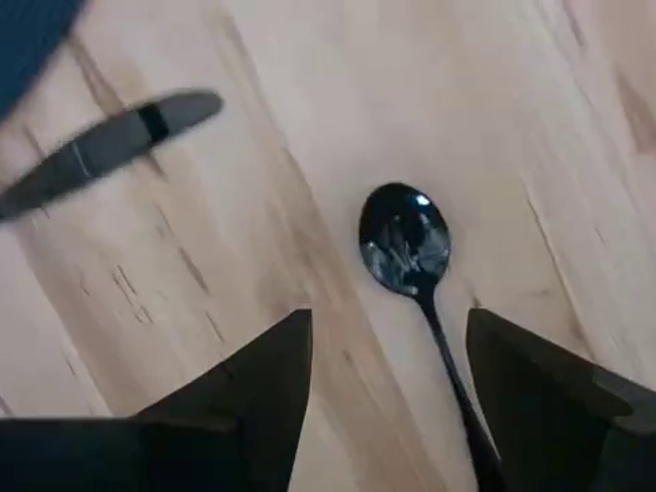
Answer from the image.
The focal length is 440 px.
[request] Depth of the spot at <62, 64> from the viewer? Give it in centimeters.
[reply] 20.0cm
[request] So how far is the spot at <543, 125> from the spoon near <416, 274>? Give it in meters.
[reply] 0.087m
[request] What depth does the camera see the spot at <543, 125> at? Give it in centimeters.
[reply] 19.3cm
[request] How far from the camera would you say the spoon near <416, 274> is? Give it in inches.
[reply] 7.5in
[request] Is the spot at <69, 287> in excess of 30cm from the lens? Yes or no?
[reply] No
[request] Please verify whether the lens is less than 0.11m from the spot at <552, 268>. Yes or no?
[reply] No
